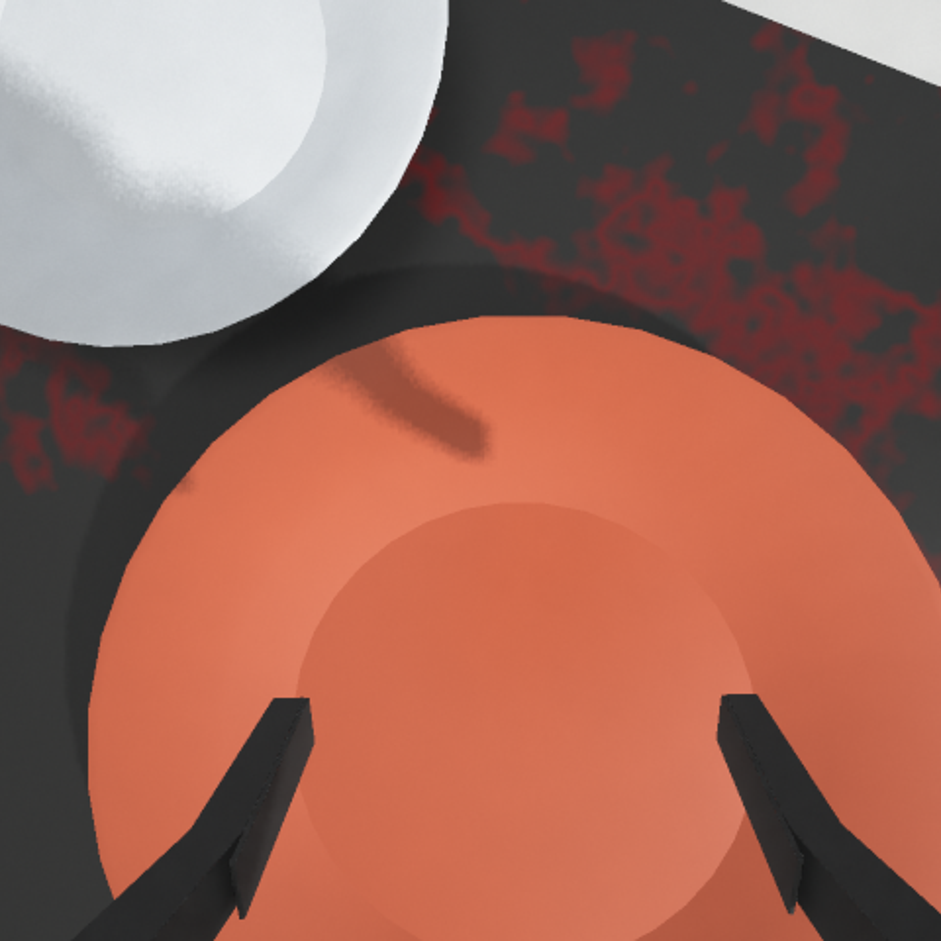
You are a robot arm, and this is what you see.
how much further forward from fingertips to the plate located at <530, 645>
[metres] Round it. 0.06 metres
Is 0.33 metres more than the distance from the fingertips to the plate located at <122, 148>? yes
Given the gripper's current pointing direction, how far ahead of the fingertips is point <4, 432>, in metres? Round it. 0.09 metres
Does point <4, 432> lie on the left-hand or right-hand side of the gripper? left
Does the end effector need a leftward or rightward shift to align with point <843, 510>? right
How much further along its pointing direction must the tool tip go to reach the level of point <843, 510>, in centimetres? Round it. 6 centimetres
